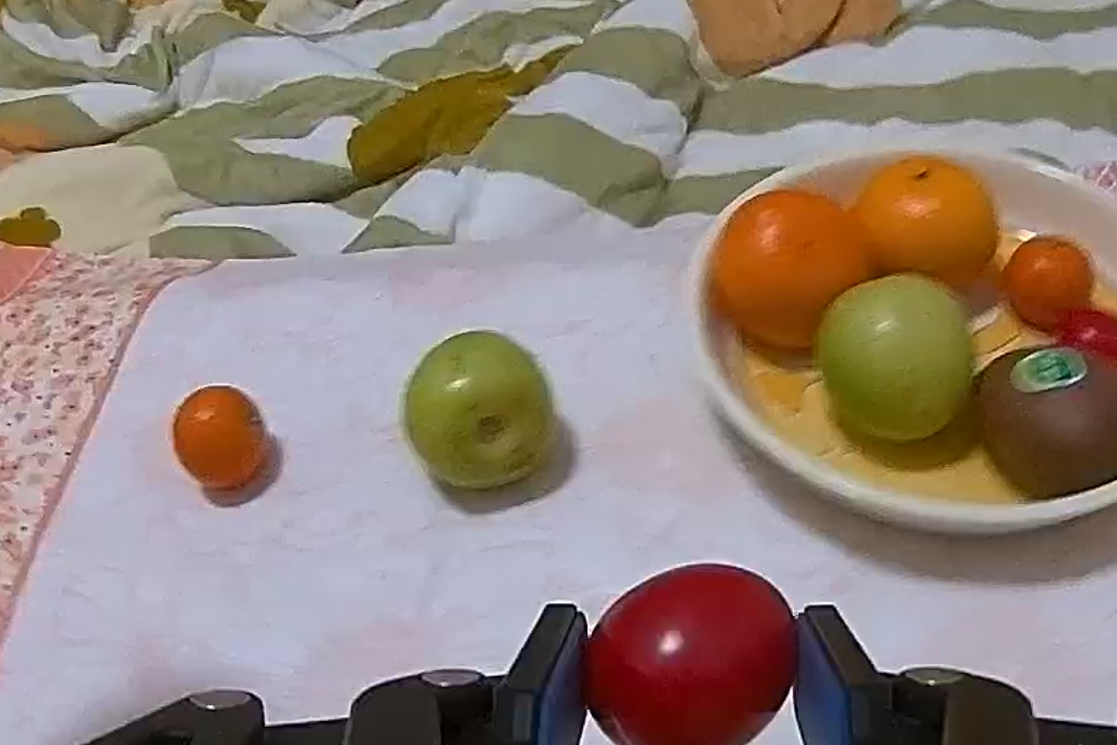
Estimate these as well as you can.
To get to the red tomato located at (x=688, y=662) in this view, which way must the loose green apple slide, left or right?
Right.

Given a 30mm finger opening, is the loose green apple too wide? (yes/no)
Yes.

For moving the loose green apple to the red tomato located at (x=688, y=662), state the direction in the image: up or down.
Down.

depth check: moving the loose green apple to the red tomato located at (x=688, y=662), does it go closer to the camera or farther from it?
Closer.

